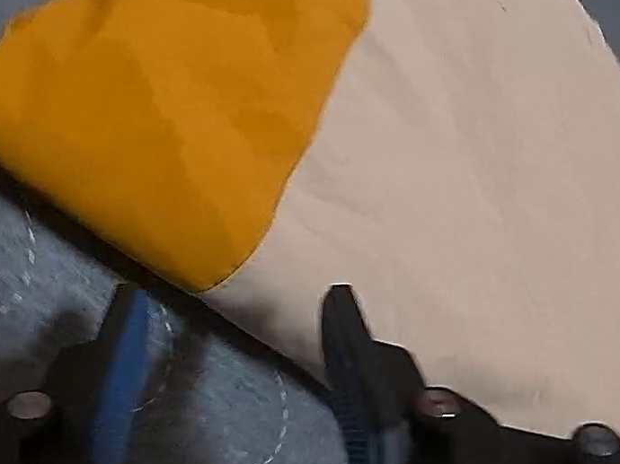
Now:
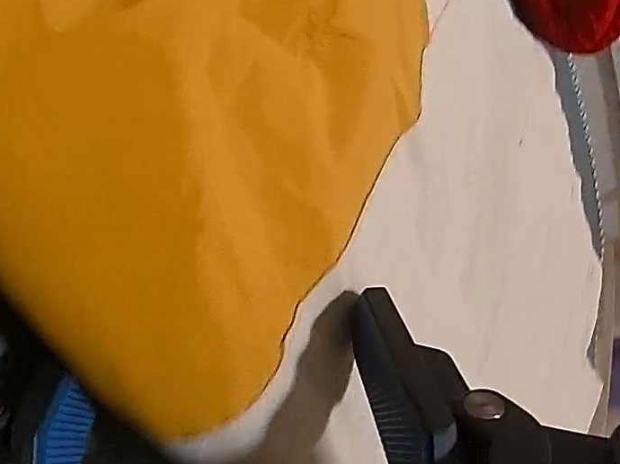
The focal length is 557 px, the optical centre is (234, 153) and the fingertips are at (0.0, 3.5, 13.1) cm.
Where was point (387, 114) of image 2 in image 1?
[331, 30]
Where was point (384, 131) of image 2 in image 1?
[332, 43]
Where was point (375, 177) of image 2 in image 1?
[332, 80]
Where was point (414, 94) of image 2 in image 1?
[360, 4]
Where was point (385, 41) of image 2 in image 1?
out of view
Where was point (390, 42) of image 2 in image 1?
out of view
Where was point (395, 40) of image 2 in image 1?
out of view
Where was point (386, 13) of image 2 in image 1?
out of view
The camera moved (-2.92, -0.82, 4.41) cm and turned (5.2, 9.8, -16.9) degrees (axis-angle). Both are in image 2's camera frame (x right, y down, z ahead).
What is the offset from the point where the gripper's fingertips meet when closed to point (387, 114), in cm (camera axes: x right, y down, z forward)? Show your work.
Match in image 1: (331, 30)
Lens distortion: small
With the camera's turn undone = (331, 30) rotated by (-5.2, -9.8, 16.9) degrees = (259, 102)
Parallax in x = 259 - 387 = -128 px
Pixels from centre = 259 - 234 = 25 px
Depth = (focal length * move right - pixels from centre * move ahead) / parallax = (557 * (-2.92) - 25 * 4.41) / (-128) = (-1626.44 - 110.25) / (-128) = -1736.69 / (-128) = 13.6 cm
Right of the camera = (x - centre x) * depth / focal length = (387 - 234) * 13.6 / 557 = 3.7 cm
Down from the camera = (y - centre y) * depth / focal length = (114 - 153) * 13.6 / 557 = -1.0 cm
Offset = (right, down, depth) - fingertips = (3.7, -1.0, 13.6) - (0.0, 3.5, 13.1) = (3.7, -4.5, 0.5) cm
Between the fingers? no
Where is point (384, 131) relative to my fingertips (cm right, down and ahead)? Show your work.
Match in image 1: (332, 43)
Lens distortion: small
With the camera's turn undone = (332, 43) rotated by (-5.2, -9.8, 16.9) degrees = (256, 114)
Parallax in x = 256 - 384 = -128 px
Pixels from centre = 256 - 234 = 22 px
Depth = (focal length * move right - pixels from centre * move ahead) / parallax = (557 * (-2.92) - 22 * 4.41) / (-128) = (-1626.44 - 97.02) / (-128) = -1723.46 / (-128) = 13.5 cm
Right of the camera = (x - centre x) * depth / focal length = (384 - 234) * 13.5 / 557 = 3.6 cm
Down from the camera = (y - centre y) * depth / focal length = (131 - 153) * 13.5 / 557 = -0.5 cm
Offset = (right, down, depth) - fingertips = (3.6, -0.5, 13.5) - (0.0, 3.5, 13.1) = (3.6, -4.0, 0.4) cm
Between the fingers? no
